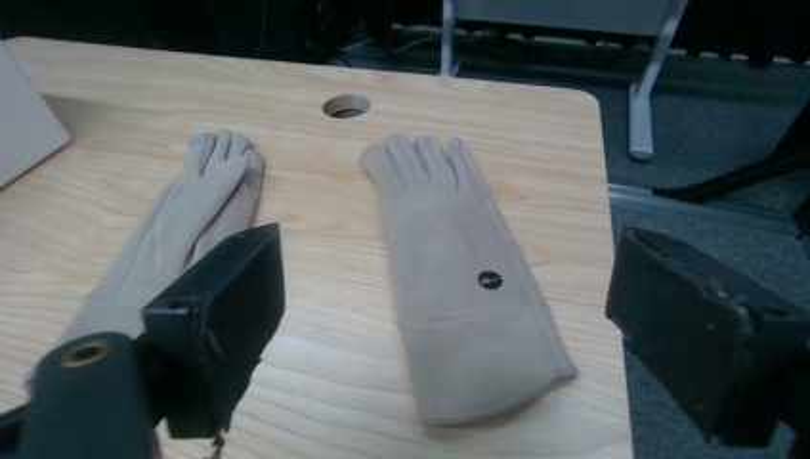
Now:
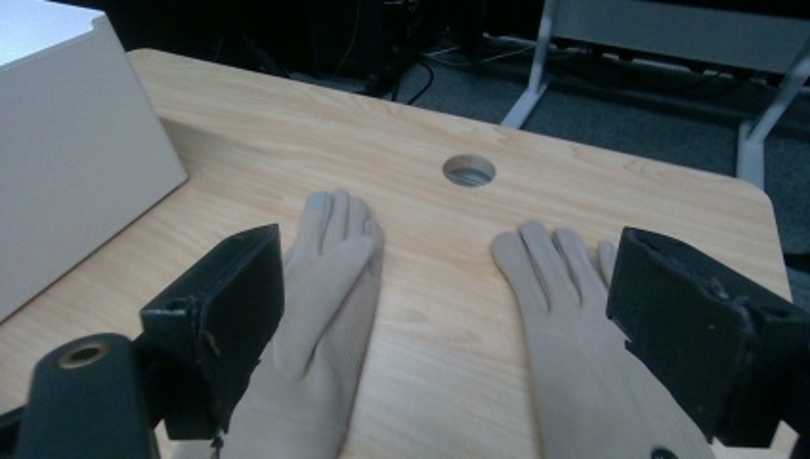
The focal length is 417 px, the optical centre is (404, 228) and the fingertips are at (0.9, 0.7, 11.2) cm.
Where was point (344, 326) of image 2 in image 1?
[222, 227]
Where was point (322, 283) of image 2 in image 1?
[200, 196]
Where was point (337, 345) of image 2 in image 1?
[215, 242]
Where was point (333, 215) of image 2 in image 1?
[214, 149]
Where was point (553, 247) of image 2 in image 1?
[411, 149]
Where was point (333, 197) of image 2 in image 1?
[215, 136]
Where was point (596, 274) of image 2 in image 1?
[446, 162]
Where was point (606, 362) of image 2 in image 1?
[446, 219]
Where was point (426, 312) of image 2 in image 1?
[301, 213]
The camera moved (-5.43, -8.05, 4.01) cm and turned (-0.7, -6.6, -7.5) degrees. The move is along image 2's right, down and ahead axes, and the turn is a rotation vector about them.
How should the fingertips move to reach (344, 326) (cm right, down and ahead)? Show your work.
Same point in image 1: (222, 227)
Lens distortion: small
Corrected for the turn = (222, 227) rotated by (0.7, 6.6, 7.5) degrees = (278, 202)
Parallax in y = 202 - 326 = -124 px
Pixels from centre = 202 - 228 = -26 px
Depth = (focal length * move down - pixels from centre * move ahead) / parallax = (417 * (-8.05) - (-26) * 4.01) / (-124) = (-3356.85 - (-104.26)) / (-124) = -3252.59 / (-124) = 26.2 cm
Right of the camera = (x - centre x) * depth / focal length = (344 - 404) * 26.2 / 417 = -3.8 cm
Down from the camera = (y - centre y) * depth / focal length = (326 - 228) * 26.2 / 417 = 6.2 cm
Offset = (right, down, depth) - fingertips = (-3.8, 6.2, 26.2) - (0.9, 0.7, 11.2) = (-4.7, 5.5, 15.0) cm
If I closed now, would that point be between the fingertips? no
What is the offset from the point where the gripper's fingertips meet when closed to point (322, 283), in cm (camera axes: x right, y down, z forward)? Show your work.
Same point in image 1: (200, 196)
Lens distortion: small
Corrected for the turn = (200, 196) rotated by (0.7, 6.6, 7.5) degrees = (262, 170)
Parallax in y = 170 - 283 = -113 px
Pixels from centre = 170 - 228 = -58 px
Depth = (focal length * move down - pixels from centre * move ahead) / parallax = (417 * (-8.05) - (-58) * 4.01) / (-113) = (-3356.85 - (-232.58)) / (-113) = -3124.27 / (-113) = 27.6 cm
Right of the camera = (x - centre x) * depth / focal length = (322 - 404) * 27.6 / 417 = -5.4 cm
Down from the camera = (y - centre y) * depth / focal length = (283 - 228) * 27.6 / 417 = 3.6 cm
Offset = (right, down, depth) - fingertips = (-5.4, 3.6, 27.6) - (0.9, 0.7, 11.2) = (-6.3, 2.9, 16.4) cm
If I closed now, would that point be between the fingertips? no
